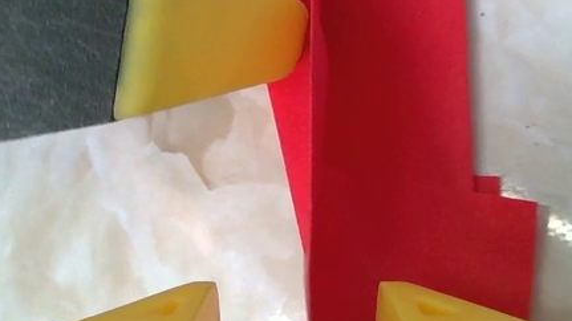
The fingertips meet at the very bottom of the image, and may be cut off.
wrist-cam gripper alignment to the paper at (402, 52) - Right 2.4 cm, then up 3.2 cm.
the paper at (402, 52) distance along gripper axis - 4.7 cm.
